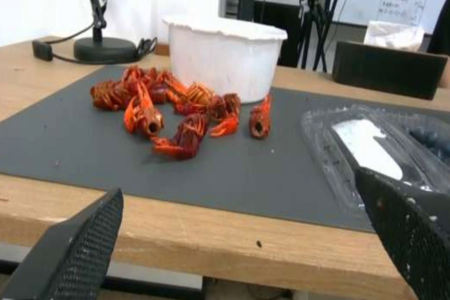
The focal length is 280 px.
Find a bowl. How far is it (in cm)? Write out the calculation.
Pixel: (228, 54)
Edge pixels: (170, 48), (275, 67)
Apparent size = √((275 − 170)² + (67 − 48)²) = 107 px
Physical size ≈ 18.2 cm
Distance from the camera = focal length × physical size / apparent size = 280 × 18.2 / 107 = 47.6 cm
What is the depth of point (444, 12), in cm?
166.3
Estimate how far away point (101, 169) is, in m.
0.28
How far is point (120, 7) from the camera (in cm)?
79.7
